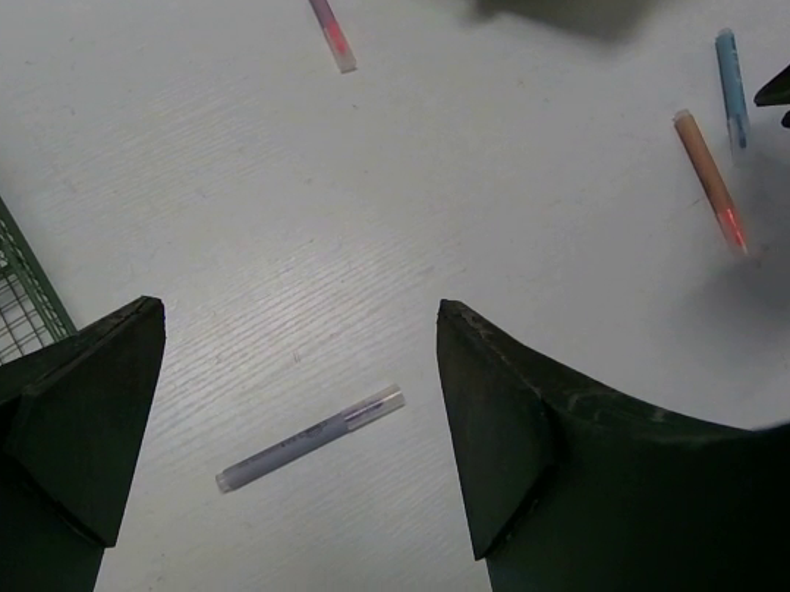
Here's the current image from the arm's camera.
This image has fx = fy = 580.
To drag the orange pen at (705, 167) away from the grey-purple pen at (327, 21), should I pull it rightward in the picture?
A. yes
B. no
A
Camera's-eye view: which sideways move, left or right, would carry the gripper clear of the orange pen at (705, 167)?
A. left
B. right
A
